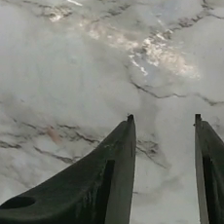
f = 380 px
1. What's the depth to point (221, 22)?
around 19.0 cm
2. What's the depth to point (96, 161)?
around 10.9 cm
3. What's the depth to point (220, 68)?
around 19.9 cm
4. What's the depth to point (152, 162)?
around 23.6 cm
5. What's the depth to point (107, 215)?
around 10.3 cm
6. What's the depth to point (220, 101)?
around 20.5 cm
